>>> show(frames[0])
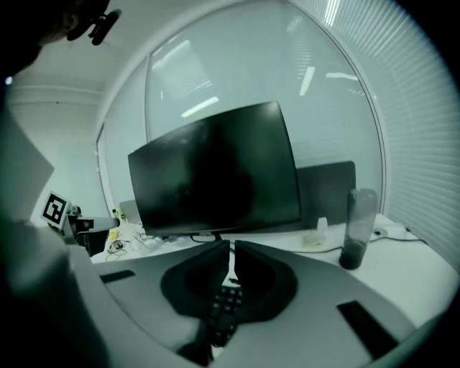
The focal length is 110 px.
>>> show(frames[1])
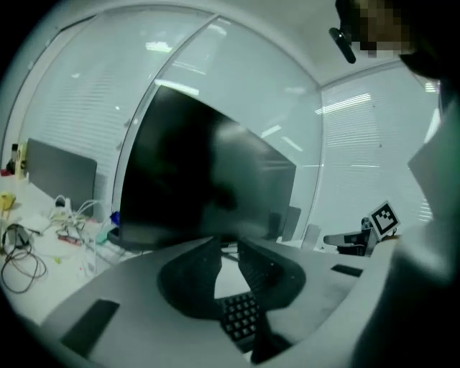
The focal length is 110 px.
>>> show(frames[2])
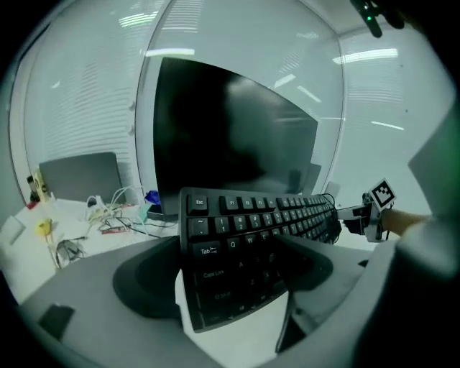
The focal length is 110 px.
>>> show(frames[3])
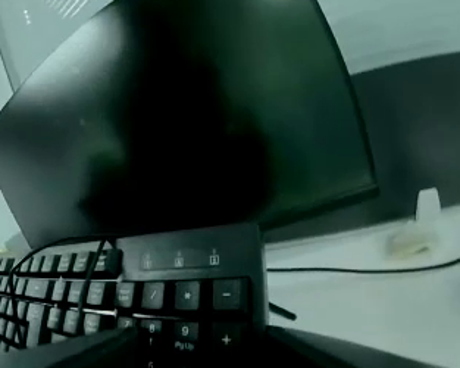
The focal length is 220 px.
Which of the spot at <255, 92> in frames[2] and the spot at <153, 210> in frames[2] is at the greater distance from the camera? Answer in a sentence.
Comparing how far the spot at <255, 92> in frames[2] and the spot at <153, 210> in frames[2] are from the camera, the farther is the spot at <153, 210> in frames[2].
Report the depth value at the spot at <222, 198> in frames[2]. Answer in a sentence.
The estimated depth of the spot at <222, 198> in frames[2] from the camera is 4.0 inches.
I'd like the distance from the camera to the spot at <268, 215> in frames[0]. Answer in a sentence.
The z-distance from the camera to the spot at <268, 215> in frames[0] is 11.5 inches.
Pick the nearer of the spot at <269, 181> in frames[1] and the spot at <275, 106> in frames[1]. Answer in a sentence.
Between the spot at <269, 181> in frames[1] and the spot at <275, 106> in frames[1], the one that comes first in depth is the spot at <269, 181> in frames[1].
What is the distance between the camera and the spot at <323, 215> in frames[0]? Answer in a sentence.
Along the camera's viewing axis, the spot at <323, 215> in frames[0] is 12.4 inches out.
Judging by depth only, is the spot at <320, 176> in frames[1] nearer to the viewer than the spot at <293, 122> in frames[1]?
no
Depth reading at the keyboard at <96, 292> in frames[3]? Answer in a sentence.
The depth of the keyboard at <96, 292> in frames[3] is 3.5 inches.
